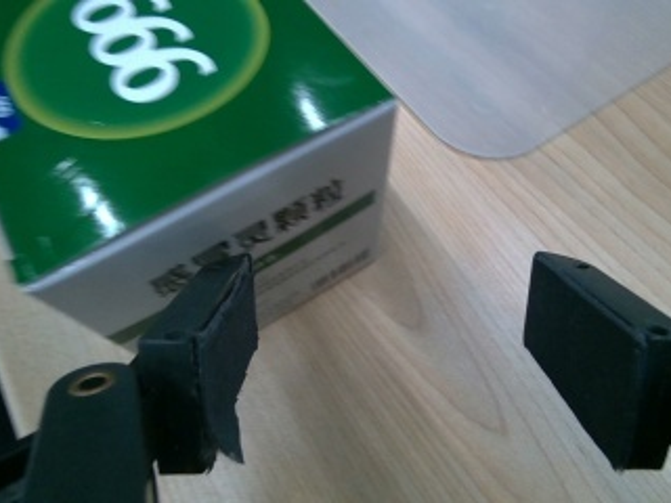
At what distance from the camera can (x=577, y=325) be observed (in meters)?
0.08

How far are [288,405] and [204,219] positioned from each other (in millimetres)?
81

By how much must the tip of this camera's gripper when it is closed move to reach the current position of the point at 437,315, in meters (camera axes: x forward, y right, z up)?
(0.038, 0.020, -0.015)

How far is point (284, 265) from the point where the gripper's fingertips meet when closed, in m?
0.03

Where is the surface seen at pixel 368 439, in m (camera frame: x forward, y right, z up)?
(0.134, 0.010, -0.056)

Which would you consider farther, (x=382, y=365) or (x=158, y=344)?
(x=382, y=365)

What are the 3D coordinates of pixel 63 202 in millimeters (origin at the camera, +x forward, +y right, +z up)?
(82, -48, 9)

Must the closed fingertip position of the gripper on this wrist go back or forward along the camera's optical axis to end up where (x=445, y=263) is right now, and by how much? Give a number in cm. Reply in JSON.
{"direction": "forward", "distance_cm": 4.6}

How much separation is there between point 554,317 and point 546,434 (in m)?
0.07

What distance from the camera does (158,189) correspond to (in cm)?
8.3

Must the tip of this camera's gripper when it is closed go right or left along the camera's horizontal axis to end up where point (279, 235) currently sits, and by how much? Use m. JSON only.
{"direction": "left", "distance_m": 0.025}

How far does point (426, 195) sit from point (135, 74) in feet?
0.35

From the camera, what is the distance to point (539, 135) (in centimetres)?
18.0

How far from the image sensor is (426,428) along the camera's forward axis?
0.444 ft

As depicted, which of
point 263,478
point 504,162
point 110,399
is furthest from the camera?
point 504,162

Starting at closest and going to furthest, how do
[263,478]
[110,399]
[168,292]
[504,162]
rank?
[110,399], [168,292], [263,478], [504,162]

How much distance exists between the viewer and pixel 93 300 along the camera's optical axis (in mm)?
75

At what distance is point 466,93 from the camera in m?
0.19

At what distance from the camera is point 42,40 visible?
98 millimetres

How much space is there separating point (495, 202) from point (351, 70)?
0.10 metres

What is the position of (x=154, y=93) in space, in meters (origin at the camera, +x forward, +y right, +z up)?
(0.092, -0.036, 0.032)

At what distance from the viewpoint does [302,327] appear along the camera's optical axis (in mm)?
149

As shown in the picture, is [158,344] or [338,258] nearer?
[158,344]

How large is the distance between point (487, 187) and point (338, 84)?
0.321ft

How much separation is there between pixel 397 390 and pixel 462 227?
63mm

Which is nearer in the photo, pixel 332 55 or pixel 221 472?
pixel 332 55

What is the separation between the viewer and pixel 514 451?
5.20 inches
